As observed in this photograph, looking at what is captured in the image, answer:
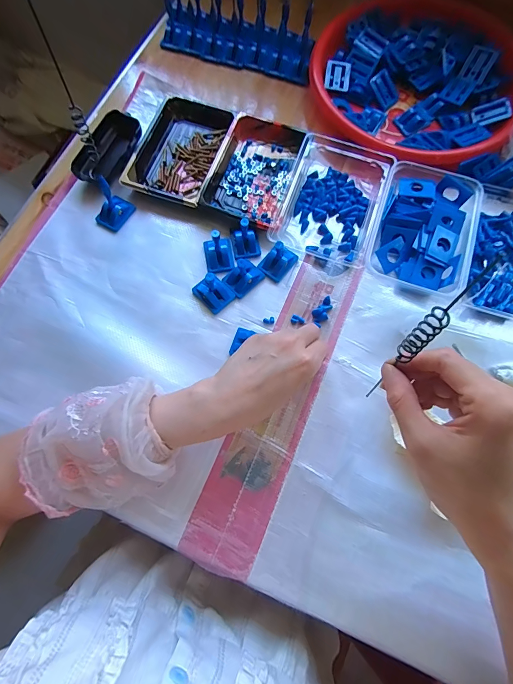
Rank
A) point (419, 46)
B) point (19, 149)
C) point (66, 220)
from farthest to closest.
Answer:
1. point (19, 149)
2. point (419, 46)
3. point (66, 220)

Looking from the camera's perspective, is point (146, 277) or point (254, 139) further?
point (254, 139)

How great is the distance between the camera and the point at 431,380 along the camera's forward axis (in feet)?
0.85

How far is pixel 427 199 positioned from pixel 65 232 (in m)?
0.46

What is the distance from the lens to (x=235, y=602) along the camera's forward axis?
1.298ft

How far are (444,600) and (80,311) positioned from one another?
0.48m

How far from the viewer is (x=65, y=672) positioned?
0.770 feet

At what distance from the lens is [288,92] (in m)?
0.54

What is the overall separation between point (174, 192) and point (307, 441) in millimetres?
362

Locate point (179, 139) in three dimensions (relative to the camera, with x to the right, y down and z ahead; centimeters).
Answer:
(-11.0, -28.7, 48.7)

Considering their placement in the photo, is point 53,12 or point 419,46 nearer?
point 419,46

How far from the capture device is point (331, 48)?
1.692 feet

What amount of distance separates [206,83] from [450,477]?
0.64m

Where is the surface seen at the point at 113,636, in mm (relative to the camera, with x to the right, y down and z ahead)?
(-113, 233, 272)

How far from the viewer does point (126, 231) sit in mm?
447

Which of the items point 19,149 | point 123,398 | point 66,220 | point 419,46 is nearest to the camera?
point 123,398

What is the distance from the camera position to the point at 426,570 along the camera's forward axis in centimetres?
33.1

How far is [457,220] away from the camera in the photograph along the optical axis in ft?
1.38

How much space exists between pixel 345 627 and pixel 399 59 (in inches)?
28.03

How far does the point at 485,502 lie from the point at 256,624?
0.29 metres

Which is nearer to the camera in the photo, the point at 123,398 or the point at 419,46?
the point at 123,398

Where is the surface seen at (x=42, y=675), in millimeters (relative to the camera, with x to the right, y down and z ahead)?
(-141, 221, 227)

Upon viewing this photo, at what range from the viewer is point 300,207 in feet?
1.48
